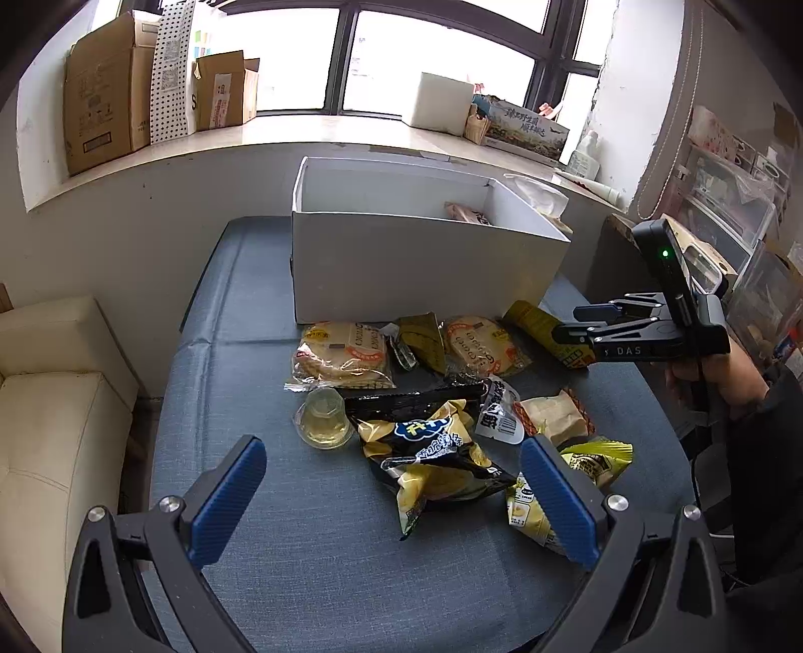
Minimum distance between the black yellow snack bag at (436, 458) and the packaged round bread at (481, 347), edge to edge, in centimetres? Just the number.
5.9

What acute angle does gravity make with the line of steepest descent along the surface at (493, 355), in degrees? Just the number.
85

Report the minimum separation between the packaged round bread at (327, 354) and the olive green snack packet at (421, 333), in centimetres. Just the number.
1.4

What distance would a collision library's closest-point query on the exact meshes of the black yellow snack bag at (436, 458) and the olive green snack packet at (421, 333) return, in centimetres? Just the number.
5.2

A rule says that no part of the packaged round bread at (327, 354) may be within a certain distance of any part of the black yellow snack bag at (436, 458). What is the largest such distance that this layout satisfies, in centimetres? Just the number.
2.7

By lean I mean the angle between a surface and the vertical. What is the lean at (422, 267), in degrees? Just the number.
1

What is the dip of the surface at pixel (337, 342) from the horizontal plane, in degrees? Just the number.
9

